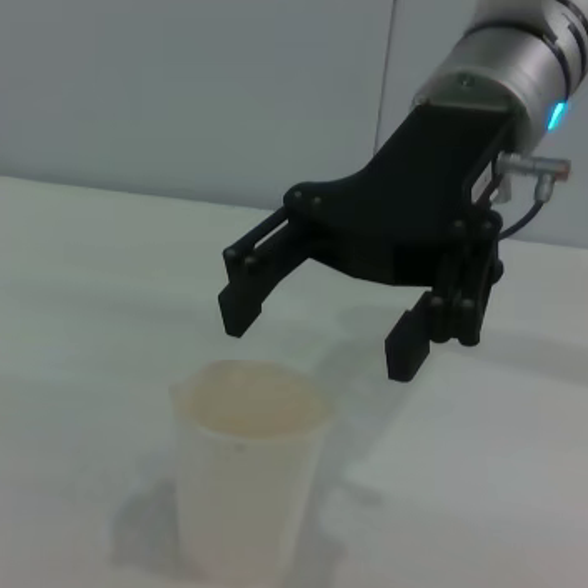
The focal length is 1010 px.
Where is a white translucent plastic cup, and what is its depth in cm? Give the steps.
Position in the image: (250, 475)
Edges: (252, 360), (252, 585)
Apparent span = 585 - 360 = 225 px
Physical span ≈ 9.9 cm
Depth = focal length * physical span / apparent span = 1010 * 9.9 / 225 = 44.4 cm
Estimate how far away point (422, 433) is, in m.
0.582
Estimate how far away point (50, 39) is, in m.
0.915
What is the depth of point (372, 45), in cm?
86.1
